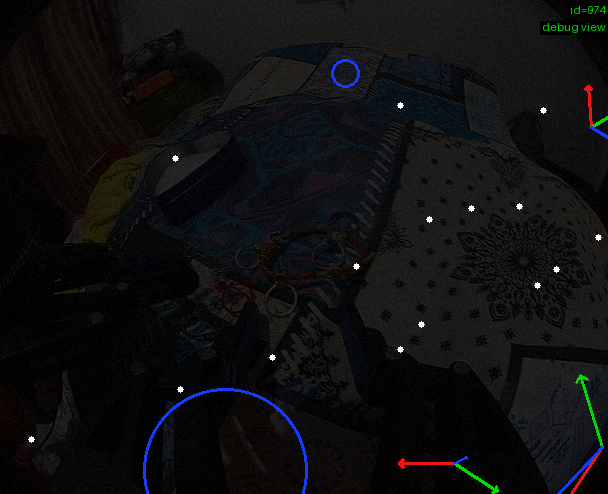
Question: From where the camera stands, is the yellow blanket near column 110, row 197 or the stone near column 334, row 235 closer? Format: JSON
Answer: {"result": "stone"}

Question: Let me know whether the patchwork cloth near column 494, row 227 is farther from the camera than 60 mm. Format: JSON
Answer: {"result": true}

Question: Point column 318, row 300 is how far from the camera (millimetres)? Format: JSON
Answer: {"result_mm": 130}

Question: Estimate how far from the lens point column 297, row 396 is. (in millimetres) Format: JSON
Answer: {"result_mm": 98}

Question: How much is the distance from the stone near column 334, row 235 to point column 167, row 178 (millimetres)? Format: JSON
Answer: {"result_mm": 171}

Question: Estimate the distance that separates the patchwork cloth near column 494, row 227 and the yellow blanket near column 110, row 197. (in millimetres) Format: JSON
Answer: {"result_mm": 653}

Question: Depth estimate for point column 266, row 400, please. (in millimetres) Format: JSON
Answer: {"result_mm": 98}

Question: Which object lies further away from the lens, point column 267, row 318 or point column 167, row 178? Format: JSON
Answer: {"result": "point column 167, row 178"}

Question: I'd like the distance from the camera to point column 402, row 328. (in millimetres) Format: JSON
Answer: {"result_mm": 115}

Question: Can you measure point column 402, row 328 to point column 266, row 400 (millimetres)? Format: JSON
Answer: {"result_mm": 82}

